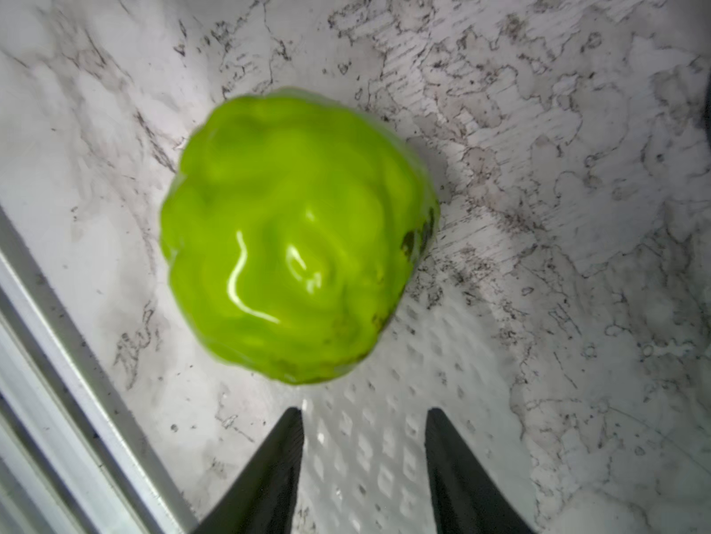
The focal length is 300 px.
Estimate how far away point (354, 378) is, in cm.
13.9
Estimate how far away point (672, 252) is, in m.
0.133
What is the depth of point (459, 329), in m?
0.137
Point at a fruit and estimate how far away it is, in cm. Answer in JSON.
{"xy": [291, 230], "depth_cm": 6.6}
